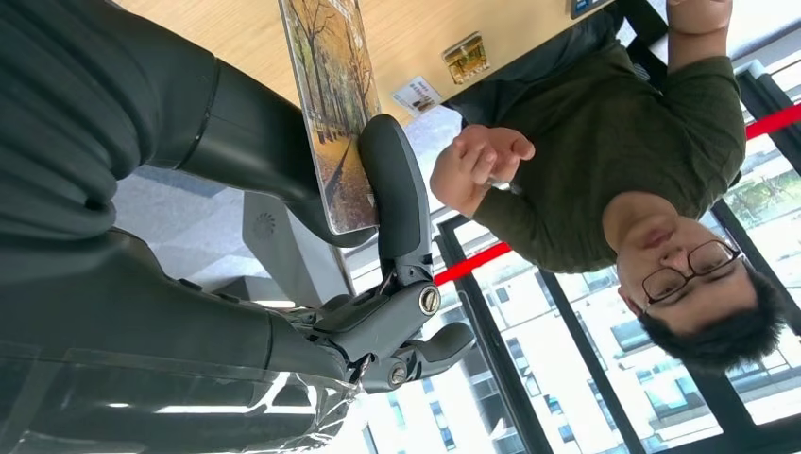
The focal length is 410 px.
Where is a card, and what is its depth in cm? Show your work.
Pixel: (466, 56)
Opposite edges: (449, 70), (484, 49)
Size in the image = sqrt((484 - 449)^2 + (70 - 49)^2) = 41 px
Real size: about 5.5 cm
Distance = focal length * real size / size in the image = 410 * 5.5 / 41 = 55.0 cm
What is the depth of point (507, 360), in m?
3.402
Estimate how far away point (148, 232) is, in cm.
210.2
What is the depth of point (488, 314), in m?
3.476
